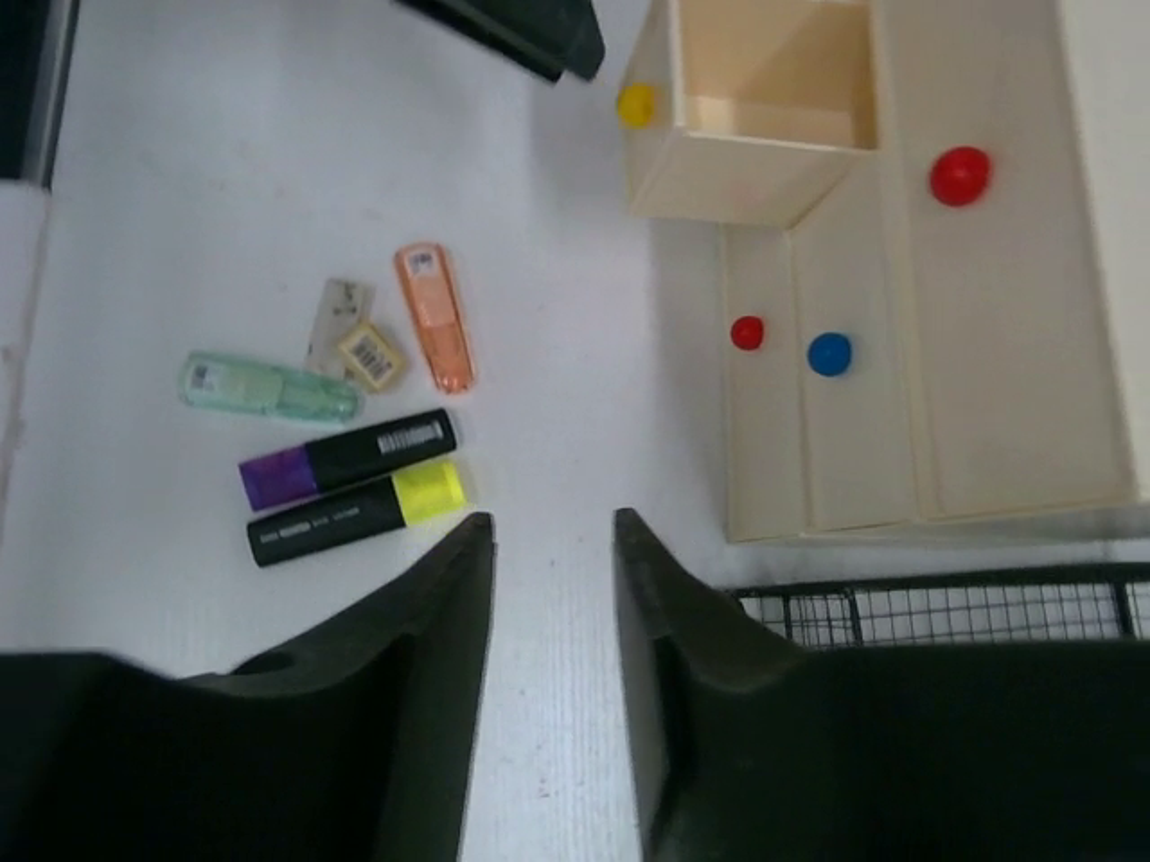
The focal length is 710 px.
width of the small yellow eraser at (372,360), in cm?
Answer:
about 3.2 cm
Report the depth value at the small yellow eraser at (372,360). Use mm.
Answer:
about 361 mm
